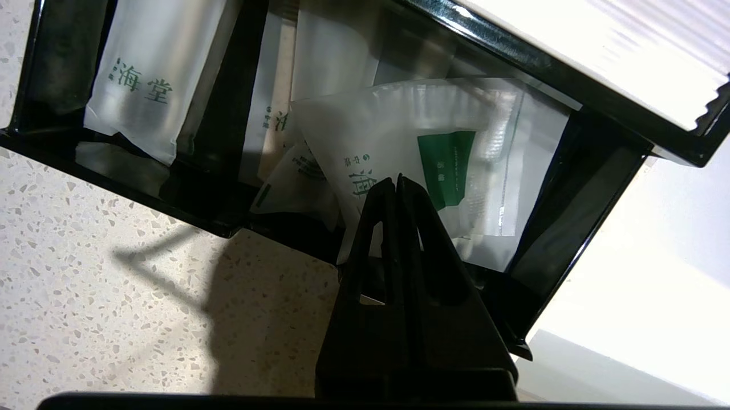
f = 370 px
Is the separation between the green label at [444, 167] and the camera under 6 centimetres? no
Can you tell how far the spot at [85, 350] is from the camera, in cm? about 20.8 centimetres
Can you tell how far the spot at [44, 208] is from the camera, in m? about 0.186 metres
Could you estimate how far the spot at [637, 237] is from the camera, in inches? about 13.8 inches
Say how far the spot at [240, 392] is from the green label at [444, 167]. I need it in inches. about 6.8 inches
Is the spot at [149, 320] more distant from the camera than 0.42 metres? no
